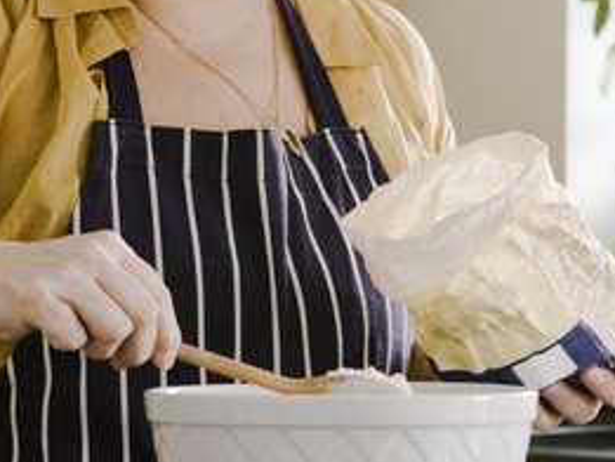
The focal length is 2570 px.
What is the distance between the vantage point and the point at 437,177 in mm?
1529

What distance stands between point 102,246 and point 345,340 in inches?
15.5

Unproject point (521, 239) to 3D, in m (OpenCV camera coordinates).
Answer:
(0.12, 0.00, 1.49)

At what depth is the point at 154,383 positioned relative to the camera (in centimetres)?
174

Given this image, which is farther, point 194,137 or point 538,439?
point 538,439

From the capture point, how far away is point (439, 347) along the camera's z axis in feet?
5.08

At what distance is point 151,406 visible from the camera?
141 cm

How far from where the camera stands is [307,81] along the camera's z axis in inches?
74.3

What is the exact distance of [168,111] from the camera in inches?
72.3

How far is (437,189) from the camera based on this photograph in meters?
1.53

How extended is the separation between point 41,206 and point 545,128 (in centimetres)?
241

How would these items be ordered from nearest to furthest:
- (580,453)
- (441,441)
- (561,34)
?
(441,441), (580,453), (561,34)

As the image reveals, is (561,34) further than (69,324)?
Yes

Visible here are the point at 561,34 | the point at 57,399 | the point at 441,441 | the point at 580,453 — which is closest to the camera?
the point at 441,441

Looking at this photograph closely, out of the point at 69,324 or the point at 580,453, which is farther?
the point at 580,453

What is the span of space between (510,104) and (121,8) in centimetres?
236

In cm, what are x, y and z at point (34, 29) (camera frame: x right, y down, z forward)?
(-19, -14, 180)

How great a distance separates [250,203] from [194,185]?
4 centimetres

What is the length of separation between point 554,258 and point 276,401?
0.76ft

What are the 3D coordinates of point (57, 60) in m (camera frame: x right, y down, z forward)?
(-0.17, -0.12, 1.80)

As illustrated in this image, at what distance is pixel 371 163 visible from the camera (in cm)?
187

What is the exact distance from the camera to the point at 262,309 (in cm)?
178

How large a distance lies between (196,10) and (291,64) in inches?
3.1
